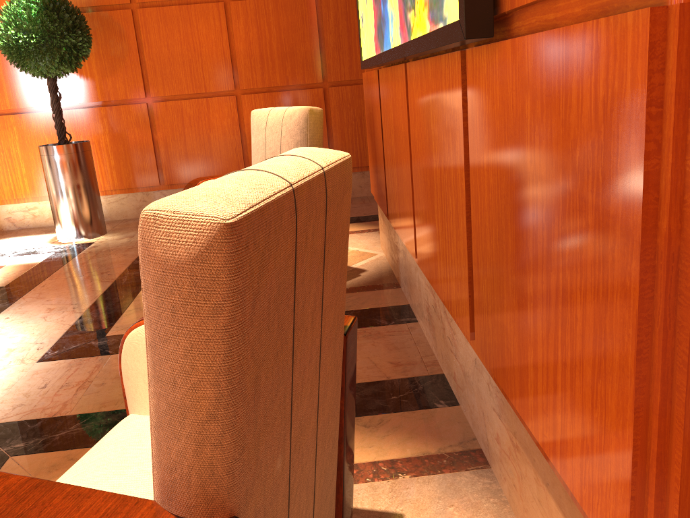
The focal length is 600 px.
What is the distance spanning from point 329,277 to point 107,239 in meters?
4.28

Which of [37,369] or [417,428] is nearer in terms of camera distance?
[417,428]

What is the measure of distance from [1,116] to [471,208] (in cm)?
522

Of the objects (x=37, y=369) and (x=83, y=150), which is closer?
(x=37, y=369)

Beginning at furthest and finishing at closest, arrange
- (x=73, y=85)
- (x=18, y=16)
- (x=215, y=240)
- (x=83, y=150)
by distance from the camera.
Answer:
(x=73, y=85) > (x=83, y=150) > (x=18, y=16) > (x=215, y=240)

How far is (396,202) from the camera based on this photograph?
9.04 feet

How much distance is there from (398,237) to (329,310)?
204cm

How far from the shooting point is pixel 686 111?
0.66 metres

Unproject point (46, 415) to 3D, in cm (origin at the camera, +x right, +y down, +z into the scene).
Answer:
(-108, 65, 216)

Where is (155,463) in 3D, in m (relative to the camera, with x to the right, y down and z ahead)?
(-0.24, 0.28, 0.74)

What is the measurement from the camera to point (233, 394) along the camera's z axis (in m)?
0.69

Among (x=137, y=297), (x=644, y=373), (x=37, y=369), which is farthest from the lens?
(x=137, y=297)

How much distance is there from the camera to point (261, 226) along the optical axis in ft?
2.30

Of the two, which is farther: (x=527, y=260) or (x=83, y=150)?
(x=83, y=150)

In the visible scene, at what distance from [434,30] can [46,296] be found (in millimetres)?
3040

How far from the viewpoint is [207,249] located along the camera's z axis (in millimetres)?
636

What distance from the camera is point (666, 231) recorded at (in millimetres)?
698

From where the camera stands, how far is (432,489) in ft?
5.25

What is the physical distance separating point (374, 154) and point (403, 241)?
0.85 m

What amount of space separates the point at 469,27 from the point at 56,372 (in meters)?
2.22

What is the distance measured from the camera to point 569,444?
100 cm

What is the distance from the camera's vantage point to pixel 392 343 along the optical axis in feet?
8.20

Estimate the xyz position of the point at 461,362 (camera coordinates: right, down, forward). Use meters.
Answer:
(0.37, 0.41, 1.90)
